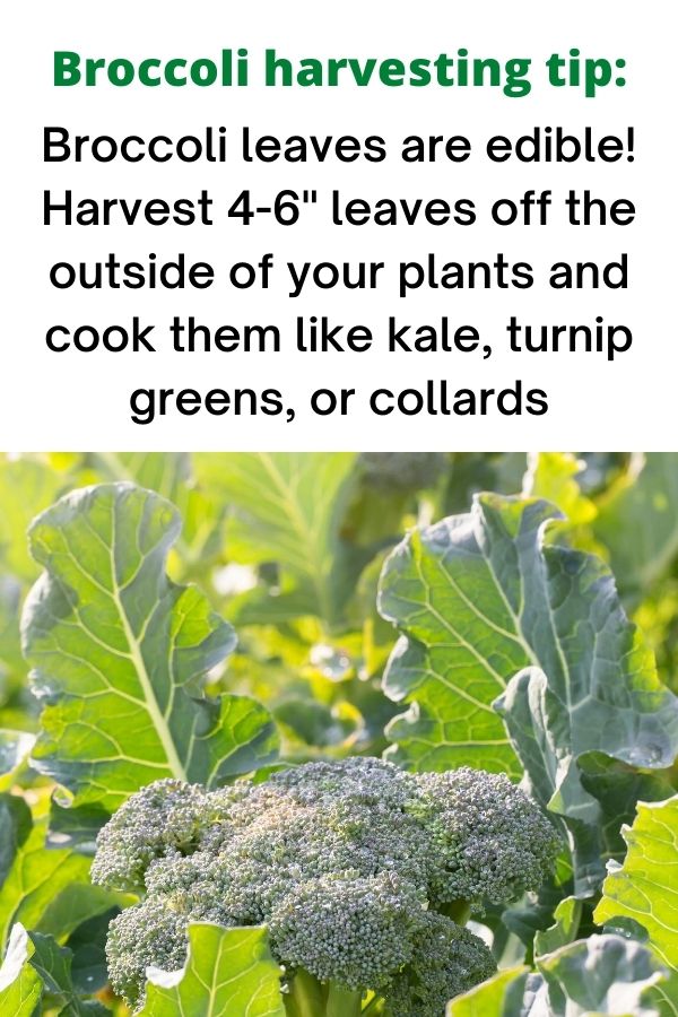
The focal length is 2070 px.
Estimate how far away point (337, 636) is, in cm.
114.8
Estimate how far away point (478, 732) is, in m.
0.809
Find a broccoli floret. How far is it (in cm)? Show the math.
Pixel: (485, 837)
Edge pixels: (434, 773), (526, 889)
Size in the image = sqrt((526 - 434)**2 + (889 - 773)**2) = 148 px
True size ~ 5.0 cm
Distance = focal length * true size / size in the image = 2070 * 5.0 / 148 = 69.9 cm
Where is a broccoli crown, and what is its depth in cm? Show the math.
Pixel: (320, 869)
Edge pixels: (100, 883), (554, 852)
Size in the image = sqrt((554 - 100)**2 + (883 - 852)**2) = 455 px
True size ~ 15.2 cm
Distance = focal length * true size / size in the image = 2070 * 15.2 / 455 = 69.2 cm
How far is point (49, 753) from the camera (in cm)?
80.8
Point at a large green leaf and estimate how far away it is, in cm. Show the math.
Pixel: (129, 654)
Edge pixels: (77, 492), (165, 774)
Size in the image = sqrt((165 - 77)**2 + (774 - 492)**2) = 295 px
True size ~ 11.6 cm
Distance = focal length * true size / size in the image = 2070 * 11.6 / 295 = 81.4 cm
